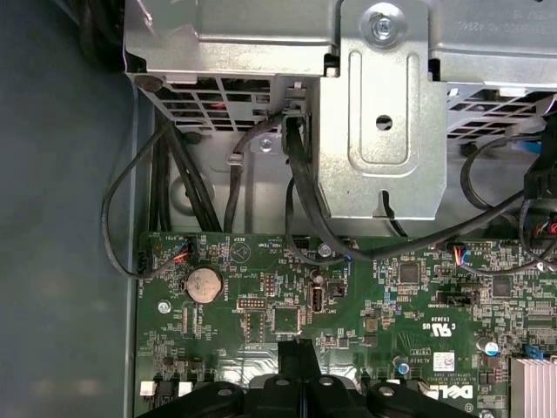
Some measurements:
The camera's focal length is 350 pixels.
depth check: the point at (70, 405) beyond the point at (448, 292)? (yes/no)
Answer: no
distance from camera to the drive cage seen at (374, 114)?
Answer: around 5.0 inches
The point at (129, 53) is how far from the drive cage seen at (374, 114)?
Answer: around 3.7 inches
What's the depth of the point at (513, 382) in this frame?
Answer: around 8.1 inches
